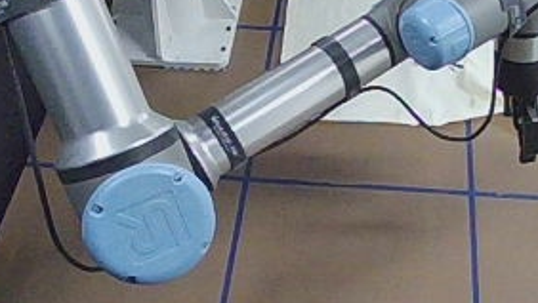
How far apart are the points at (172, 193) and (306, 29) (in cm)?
91.9
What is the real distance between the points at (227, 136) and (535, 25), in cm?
37.1
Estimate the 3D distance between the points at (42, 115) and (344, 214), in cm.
62.1
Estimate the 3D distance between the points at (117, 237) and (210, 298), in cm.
51.6
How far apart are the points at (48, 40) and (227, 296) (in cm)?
60.2
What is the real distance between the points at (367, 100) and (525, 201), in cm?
35.8
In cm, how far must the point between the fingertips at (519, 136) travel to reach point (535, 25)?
23.3
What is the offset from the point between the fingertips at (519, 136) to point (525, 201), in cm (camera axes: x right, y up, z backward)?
6.7, -9.2, -22.2
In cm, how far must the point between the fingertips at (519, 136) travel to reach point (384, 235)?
29.4
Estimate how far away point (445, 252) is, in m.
1.165
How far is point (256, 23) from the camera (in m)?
1.490
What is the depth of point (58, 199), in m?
1.224
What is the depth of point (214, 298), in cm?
111.8
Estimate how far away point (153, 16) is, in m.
1.387
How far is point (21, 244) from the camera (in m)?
1.169
